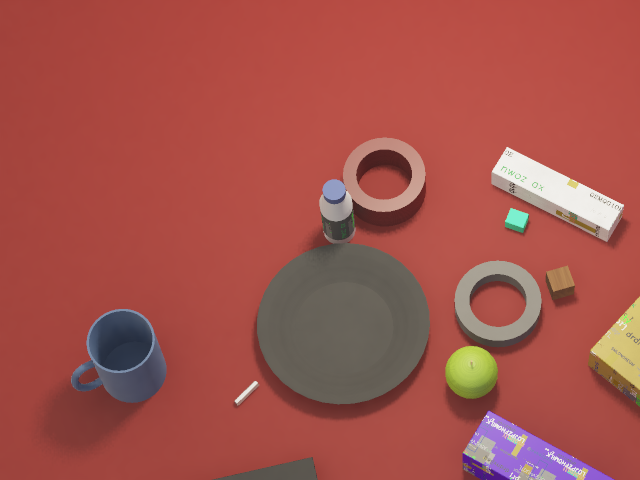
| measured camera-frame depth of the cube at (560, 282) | 2.70 m |
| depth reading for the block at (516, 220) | 2.75 m |
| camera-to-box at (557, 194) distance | 2.74 m |
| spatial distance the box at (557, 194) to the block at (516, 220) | 0.07 m |
